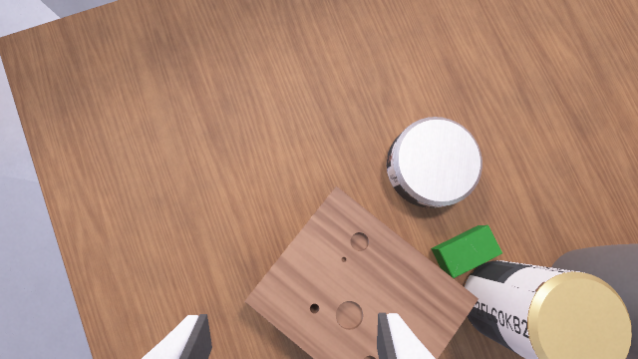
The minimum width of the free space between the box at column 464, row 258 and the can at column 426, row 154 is 3 cm.
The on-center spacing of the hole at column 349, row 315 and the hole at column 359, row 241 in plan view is 6 cm.
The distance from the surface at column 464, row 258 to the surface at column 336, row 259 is 13 cm.
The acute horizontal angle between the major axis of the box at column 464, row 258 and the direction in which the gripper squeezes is 24 degrees.
